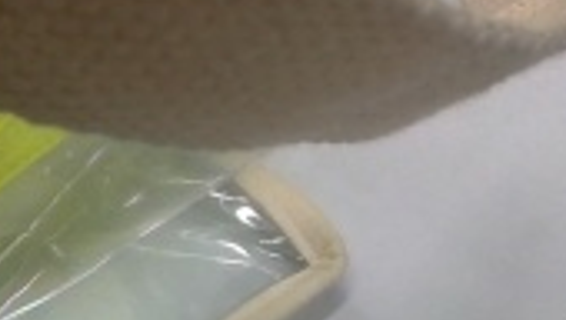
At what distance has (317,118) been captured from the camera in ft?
0.211

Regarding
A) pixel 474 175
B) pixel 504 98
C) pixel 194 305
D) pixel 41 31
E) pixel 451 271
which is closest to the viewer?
pixel 41 31

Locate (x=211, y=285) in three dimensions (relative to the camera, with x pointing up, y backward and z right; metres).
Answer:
(-0.030, -0.173, -0.018)

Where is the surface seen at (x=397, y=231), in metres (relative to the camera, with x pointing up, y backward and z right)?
(-0.020, -0.206, 0.030)

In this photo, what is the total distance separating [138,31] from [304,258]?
0.137 m

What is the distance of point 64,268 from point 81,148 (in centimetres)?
3.6

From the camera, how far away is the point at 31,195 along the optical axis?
0.177 meters

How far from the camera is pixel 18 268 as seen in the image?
6.52 inches

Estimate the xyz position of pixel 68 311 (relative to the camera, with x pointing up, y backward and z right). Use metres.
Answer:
(-0.035, -0.161, -0.049)

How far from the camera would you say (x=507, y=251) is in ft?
0.689

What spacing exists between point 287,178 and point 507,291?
65mm

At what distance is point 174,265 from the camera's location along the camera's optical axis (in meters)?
0.176

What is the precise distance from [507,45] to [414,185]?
6.27 inches

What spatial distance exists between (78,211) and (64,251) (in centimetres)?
1.2

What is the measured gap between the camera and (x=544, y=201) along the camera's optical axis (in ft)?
0.747

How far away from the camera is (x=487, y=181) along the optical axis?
229 millimetres

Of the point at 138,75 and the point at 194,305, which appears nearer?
the point at 138,75

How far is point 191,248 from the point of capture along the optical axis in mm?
179

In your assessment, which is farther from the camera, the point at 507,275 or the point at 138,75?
the point at 507,275

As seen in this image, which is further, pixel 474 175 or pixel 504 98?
pixel 504 98

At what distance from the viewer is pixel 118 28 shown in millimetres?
47

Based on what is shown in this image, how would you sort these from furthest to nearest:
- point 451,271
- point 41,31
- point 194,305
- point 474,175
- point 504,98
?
point 504,98 > point 474,175 > point 451,271 > point 194,305 > point 41,31

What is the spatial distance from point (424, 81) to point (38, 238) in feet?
0.436
